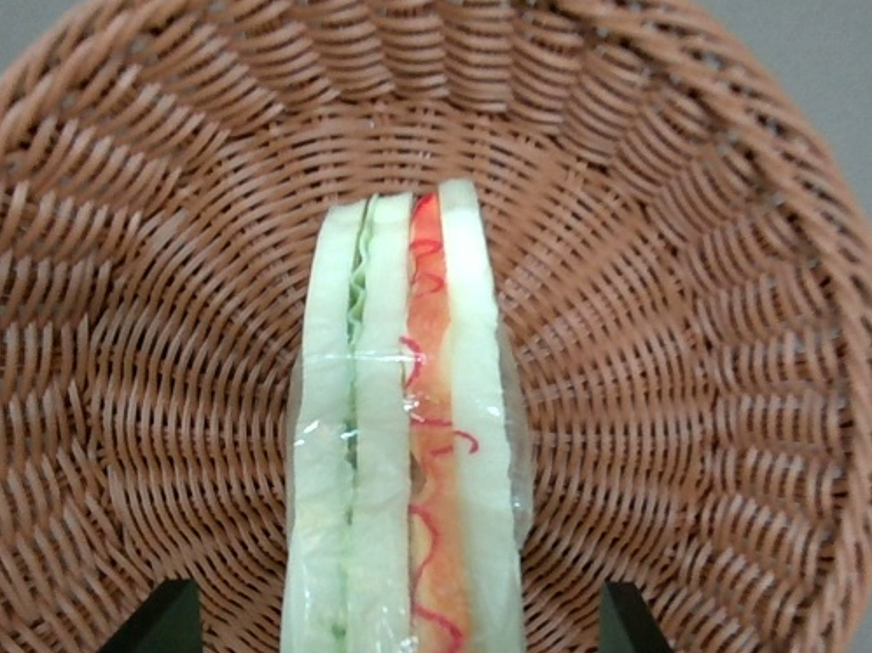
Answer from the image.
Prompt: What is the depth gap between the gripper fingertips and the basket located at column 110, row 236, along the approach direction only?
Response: ~7.5 cm

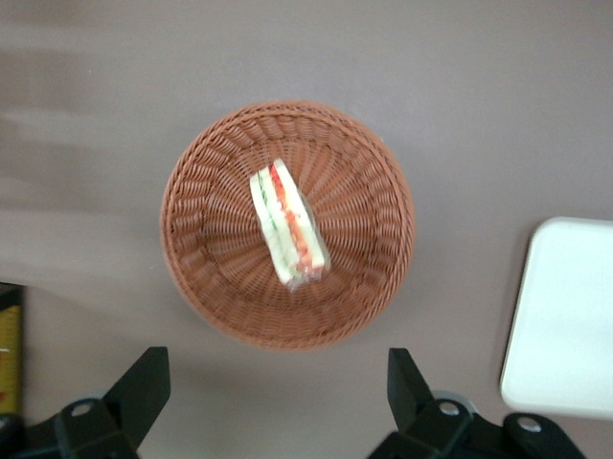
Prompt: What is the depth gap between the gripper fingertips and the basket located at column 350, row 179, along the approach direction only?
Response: ~30.9 cm

